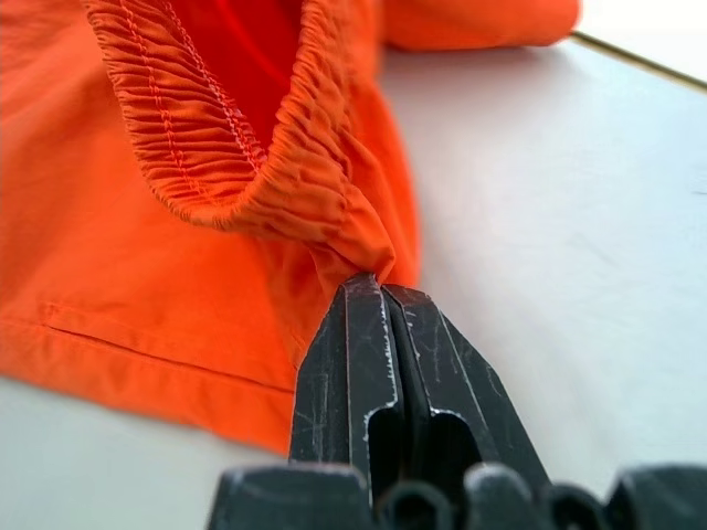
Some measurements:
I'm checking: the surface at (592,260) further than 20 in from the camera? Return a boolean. False
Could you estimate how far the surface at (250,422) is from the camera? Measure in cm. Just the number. 12.0
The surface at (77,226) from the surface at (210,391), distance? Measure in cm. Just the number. 8.2
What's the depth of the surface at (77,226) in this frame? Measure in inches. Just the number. 6.1
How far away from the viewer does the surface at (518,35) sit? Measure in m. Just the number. 0.197
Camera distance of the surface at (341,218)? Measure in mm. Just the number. 86
